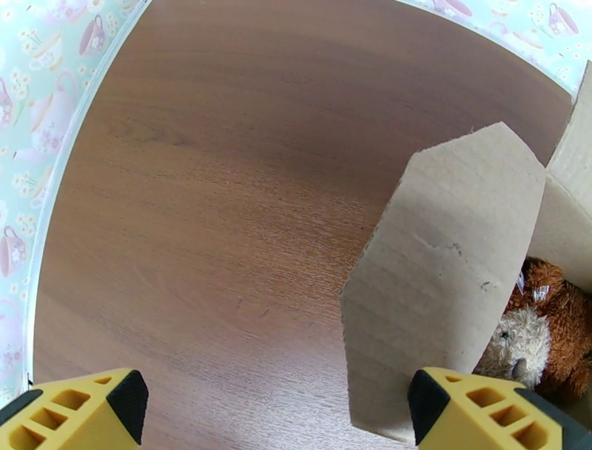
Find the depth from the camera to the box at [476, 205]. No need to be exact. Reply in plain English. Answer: It's 9 cm away.
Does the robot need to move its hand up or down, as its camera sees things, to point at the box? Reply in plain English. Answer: Move the hand up.
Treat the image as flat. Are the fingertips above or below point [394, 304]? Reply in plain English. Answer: The fingertips appear below point [394, 304] in the image.
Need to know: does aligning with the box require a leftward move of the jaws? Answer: no
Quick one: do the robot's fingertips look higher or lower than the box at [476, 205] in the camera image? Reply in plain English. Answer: The robot's fingertips are lower in the camera image.
